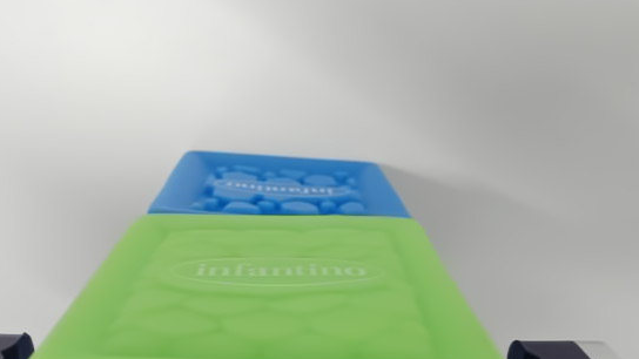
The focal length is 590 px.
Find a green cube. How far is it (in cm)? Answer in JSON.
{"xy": [233, 346], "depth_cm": 6.8}
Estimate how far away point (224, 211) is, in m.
0.121
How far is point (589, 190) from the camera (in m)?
0.165
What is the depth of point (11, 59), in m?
0.157
